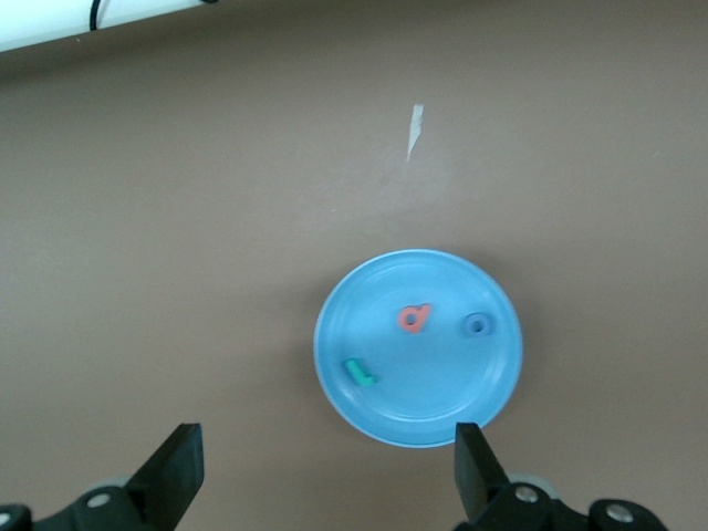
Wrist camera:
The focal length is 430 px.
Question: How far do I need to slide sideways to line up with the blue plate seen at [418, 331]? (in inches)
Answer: 2.8 inches right

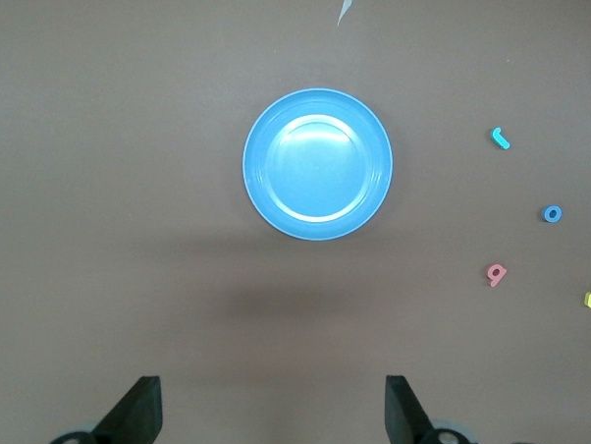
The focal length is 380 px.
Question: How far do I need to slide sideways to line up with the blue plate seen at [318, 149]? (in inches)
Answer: 1.4 inches right

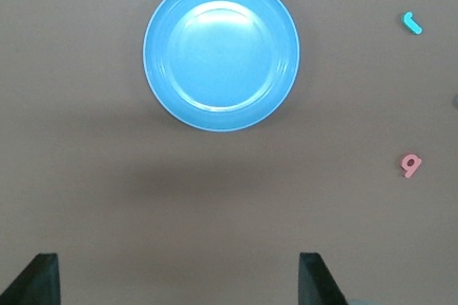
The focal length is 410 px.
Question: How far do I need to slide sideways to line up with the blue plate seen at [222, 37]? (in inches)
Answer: 1.2 inches right

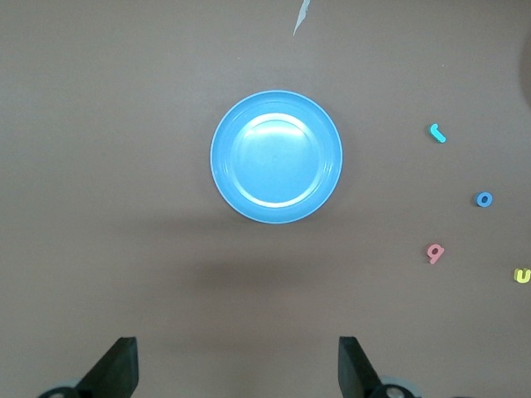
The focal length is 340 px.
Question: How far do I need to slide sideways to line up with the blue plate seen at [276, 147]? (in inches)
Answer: 1.4 inches right

